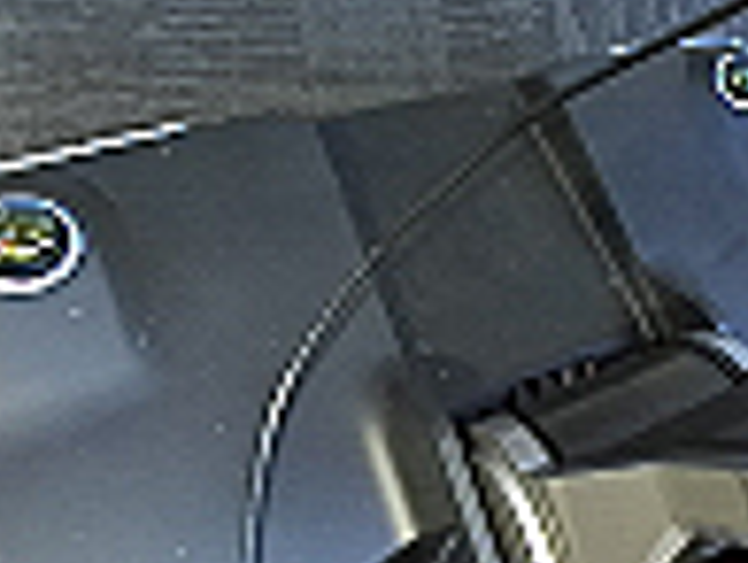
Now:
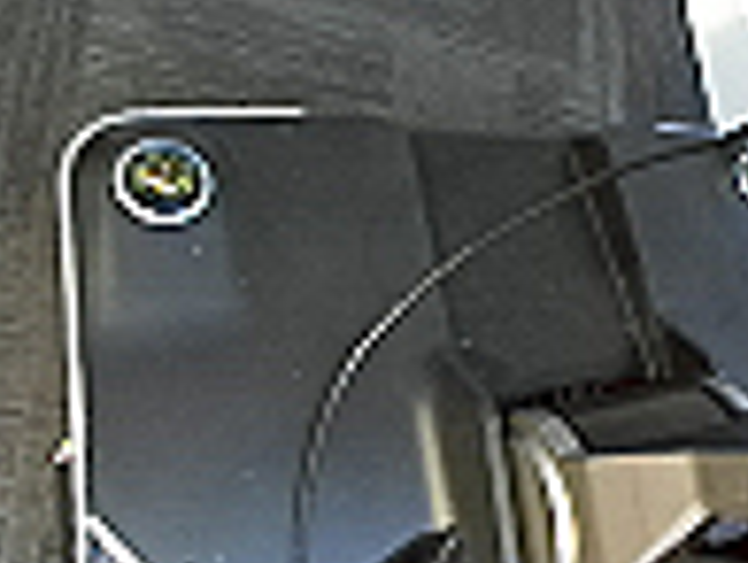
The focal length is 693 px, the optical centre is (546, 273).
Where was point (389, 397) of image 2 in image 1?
[333, 430]
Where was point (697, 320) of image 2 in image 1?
[691, 262]
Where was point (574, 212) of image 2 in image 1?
[531, 162]
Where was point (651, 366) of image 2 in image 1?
[645, 327]
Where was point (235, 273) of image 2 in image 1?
[127, 330]
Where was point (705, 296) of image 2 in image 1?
[697, 233]
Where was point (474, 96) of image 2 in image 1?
[421, 43]
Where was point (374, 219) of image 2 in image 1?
[284, 230]
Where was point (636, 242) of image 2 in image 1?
[605, 188]
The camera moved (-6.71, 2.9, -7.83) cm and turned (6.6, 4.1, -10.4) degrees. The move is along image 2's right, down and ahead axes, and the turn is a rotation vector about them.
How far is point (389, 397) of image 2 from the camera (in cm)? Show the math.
Match in image 1: (333, 430)
Lens distortion: small
Corrected for the turn = (333, 430) rotated by (-6.6, -4.1, 10.4) degrees = (236, 473)
Disparity in x = 236 - 389 = -153 px
Pixels from centre = 236 - 546 = -310 px
Depth = (focal length · move right - pixels from centre · move ahead) / disparity = (693 · (-6.71) - (-310) · (-7.83)) / (-153) = (-4650.03 - 2427.3) / (-153) = -7077.33 / (-153) = 46.3 cm
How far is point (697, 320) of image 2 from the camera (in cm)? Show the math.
Match in image 1: (691, 262)
Lens distortion: small
Corrected for the turn = (691, 262) rotated by (-6.6, -4.1, 10.4) degrees = (633, 363)
Disparity in x = 633 - 697 = -64 px
Pixels from centre = 633 - 546 = 87 px
Depth = (focal length · move right - pixels from centre · move ahead) / disparity = (693 · (-6.71) - 87 · (-7.83)) / (-64) = (-4650.03 - (-681.21)) / (-64) = -3968.82 / (-64) = 62.0 cm
